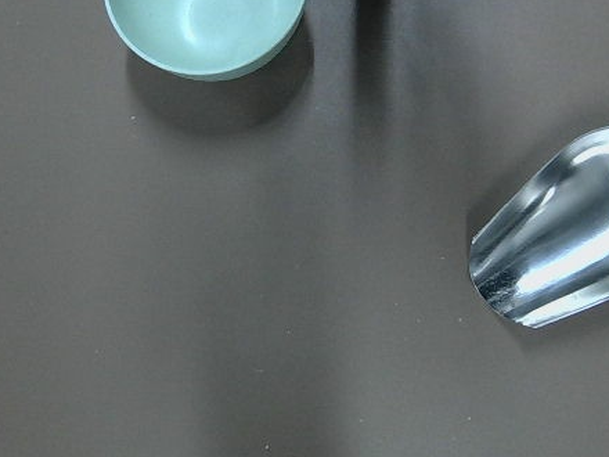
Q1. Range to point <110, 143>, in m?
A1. 0.465m.

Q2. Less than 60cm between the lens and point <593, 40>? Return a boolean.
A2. True

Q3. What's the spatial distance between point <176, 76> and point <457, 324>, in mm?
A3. Around 263mm, point to point.

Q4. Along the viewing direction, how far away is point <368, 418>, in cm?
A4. Its depth is about 41.6cm.

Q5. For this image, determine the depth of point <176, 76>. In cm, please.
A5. The depth is 46.7cm.

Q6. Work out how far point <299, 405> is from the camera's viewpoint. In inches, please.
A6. Roughly 16.6in.

